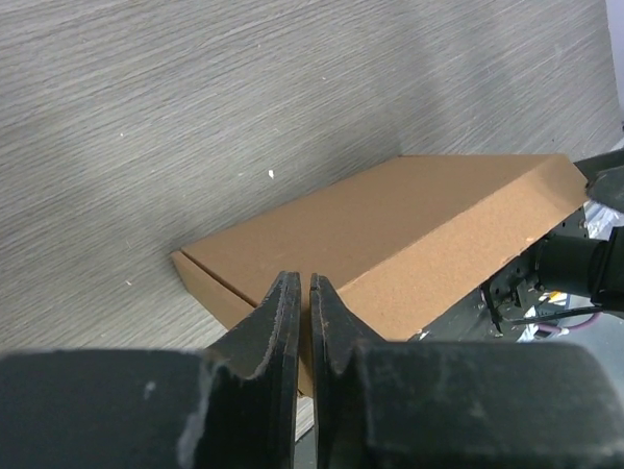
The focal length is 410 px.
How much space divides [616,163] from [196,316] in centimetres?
27.7

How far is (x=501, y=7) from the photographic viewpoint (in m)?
0.396

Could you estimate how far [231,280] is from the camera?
19.0 cm

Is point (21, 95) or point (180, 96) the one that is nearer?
point (21, 95)

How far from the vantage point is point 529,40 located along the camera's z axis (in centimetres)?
42.5

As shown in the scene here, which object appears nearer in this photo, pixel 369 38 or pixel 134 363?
pixel 134 363

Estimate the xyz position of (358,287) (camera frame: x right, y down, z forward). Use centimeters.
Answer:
(1.8, 2.0, 15.8)

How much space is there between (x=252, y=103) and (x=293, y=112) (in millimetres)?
31

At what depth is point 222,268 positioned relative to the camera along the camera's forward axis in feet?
0.680

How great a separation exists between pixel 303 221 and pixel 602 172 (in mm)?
155

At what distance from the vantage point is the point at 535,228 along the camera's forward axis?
20.4 cm

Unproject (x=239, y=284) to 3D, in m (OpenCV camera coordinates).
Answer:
(-0.033, 0.022, 0.184)

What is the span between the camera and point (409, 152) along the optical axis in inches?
13.71

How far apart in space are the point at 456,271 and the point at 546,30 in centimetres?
40.3

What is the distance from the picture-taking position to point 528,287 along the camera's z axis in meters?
0.448

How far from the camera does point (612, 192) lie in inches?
7.50

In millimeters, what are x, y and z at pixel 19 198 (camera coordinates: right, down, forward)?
(-150, -18, 207)

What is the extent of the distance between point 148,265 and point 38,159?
0.080 metres

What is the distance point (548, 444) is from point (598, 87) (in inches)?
24.66

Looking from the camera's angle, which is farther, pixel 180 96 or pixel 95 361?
pixel 180 96

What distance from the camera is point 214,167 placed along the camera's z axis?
0.260 m

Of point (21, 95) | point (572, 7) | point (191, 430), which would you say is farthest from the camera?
point (572, 7)

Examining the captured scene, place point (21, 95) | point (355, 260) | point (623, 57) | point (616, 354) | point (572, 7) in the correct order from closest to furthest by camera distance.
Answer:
point (355, 260)
point (21, 95)
point (572, 7)
point (623, 57)
point (616, 354)
